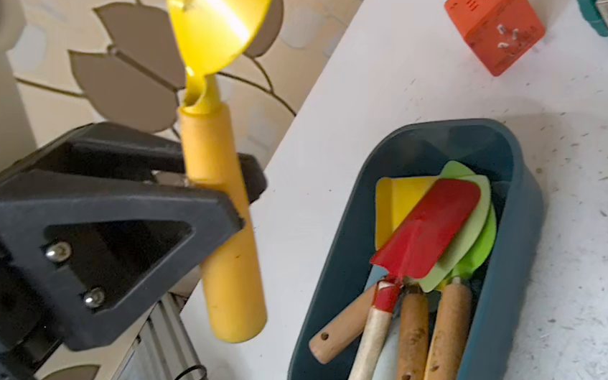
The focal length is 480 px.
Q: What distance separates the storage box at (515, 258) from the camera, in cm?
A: Estimated at 29.9 centimeters.
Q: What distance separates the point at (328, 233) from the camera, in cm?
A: Estimated at 52.5 centimeters.
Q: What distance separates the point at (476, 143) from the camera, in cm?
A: Estimated at 35.2 centimeters.
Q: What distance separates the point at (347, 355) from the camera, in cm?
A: Estimated at 40.2 centimeters.
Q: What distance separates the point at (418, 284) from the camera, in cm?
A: Estimated at 36.1 centimeters.
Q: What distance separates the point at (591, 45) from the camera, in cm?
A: Estimated at 35.6 centimeters.
